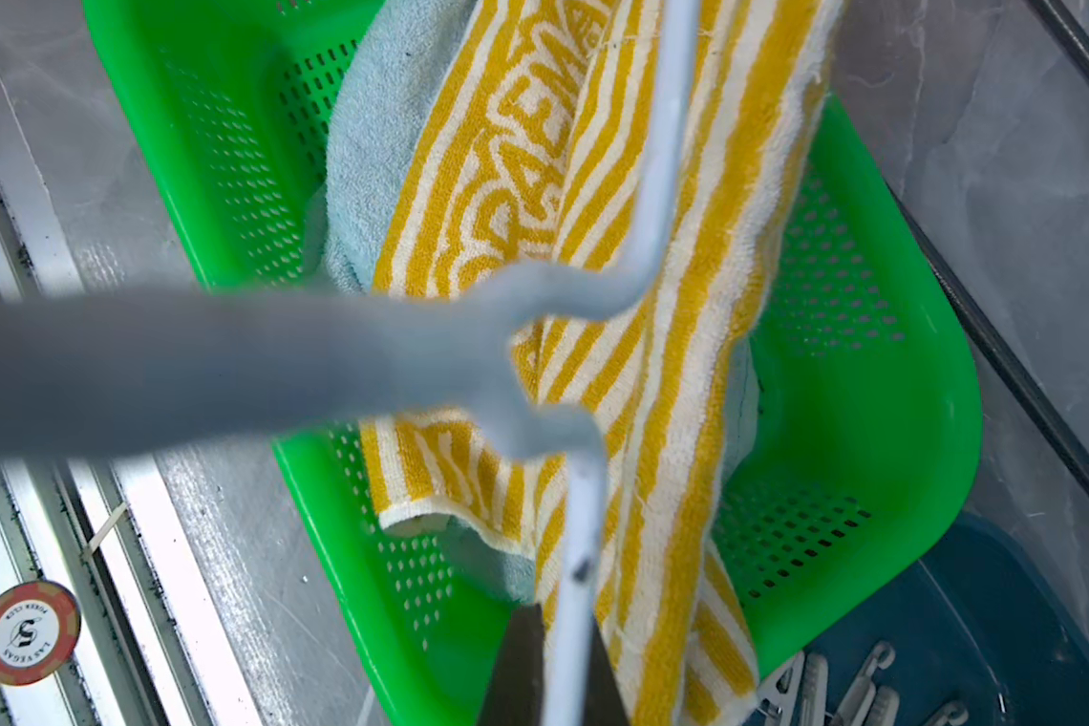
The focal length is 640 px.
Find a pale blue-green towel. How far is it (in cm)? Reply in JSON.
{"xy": [411, 45], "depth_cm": 30.4}
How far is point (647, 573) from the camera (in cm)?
15.3
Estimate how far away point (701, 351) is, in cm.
16.0
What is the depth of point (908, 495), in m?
0.27
